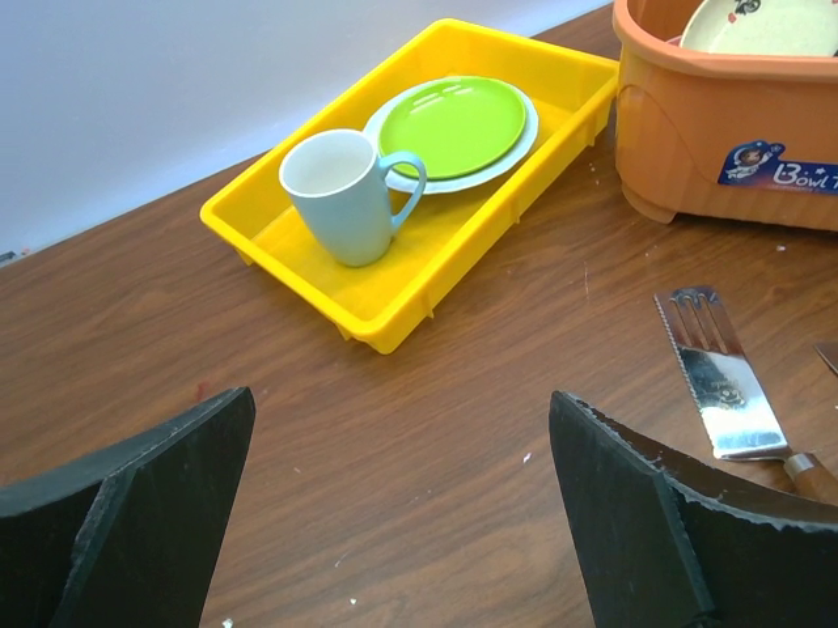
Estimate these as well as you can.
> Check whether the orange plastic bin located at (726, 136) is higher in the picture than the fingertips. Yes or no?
yes
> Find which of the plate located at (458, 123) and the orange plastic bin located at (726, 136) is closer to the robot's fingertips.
the orange plastic bin
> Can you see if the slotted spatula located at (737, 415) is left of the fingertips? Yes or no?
no
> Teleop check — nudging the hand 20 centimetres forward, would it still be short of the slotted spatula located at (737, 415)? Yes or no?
no
